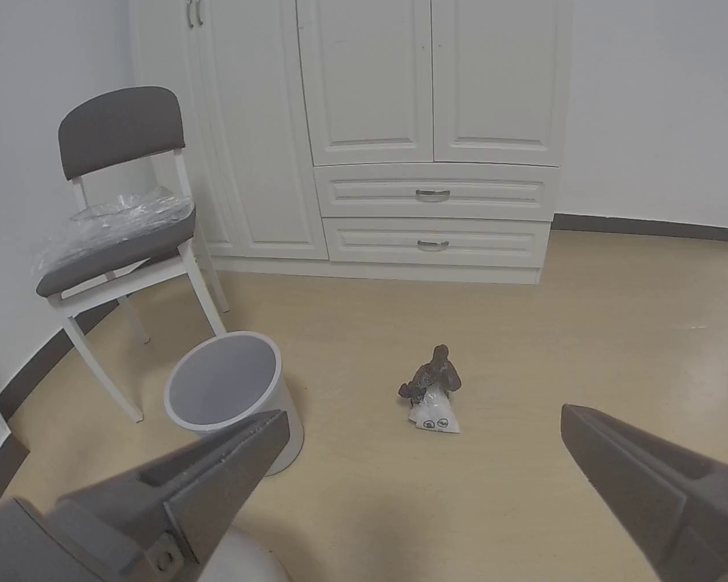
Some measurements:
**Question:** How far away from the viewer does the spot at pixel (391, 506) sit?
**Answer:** Roughly 49.7 cm.

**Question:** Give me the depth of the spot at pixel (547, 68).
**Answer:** Approximately 57.7 cm.

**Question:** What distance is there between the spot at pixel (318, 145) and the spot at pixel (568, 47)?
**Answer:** I'd say 80.5 cm.

